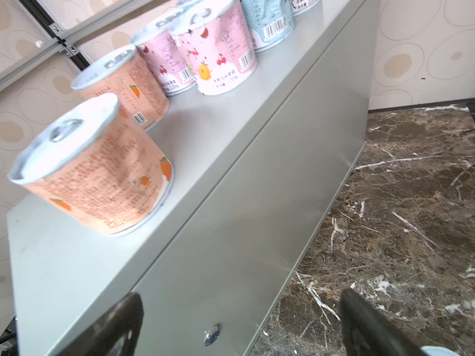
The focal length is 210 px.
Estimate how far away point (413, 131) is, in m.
0.519
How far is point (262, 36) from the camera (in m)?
0.237
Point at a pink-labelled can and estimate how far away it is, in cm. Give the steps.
Location: (210, 31)
Opposite edges: (184, 60), (248, 29)
Apparent size = sqrt((248 - 184)**2 + (60 - 29)**2) = 71 px
Actual size ~ 6.8 cm
Depth = focal length * actual size / apparent size = 210 * 6.8 / 71 = 20.1 cm
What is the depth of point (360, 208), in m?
0.458
